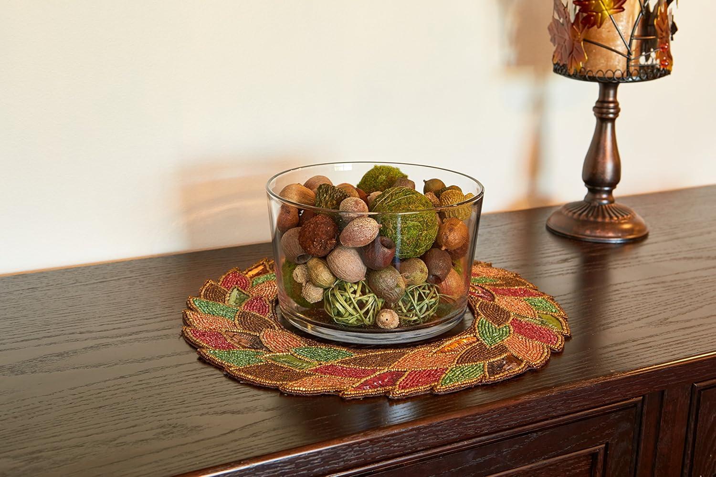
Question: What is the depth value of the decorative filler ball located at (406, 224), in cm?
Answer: approx. 102.1 centimeters

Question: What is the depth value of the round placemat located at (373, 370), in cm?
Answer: approx. 101.5 centimeters

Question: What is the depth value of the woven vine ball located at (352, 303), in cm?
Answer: approx. 104.6 centimeters

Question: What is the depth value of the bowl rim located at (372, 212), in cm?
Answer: approx. 102.1 centimeters

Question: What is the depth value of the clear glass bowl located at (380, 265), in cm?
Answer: approx. 102.5 centimeters

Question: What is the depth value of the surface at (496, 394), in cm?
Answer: approx. 98.0 centimeters

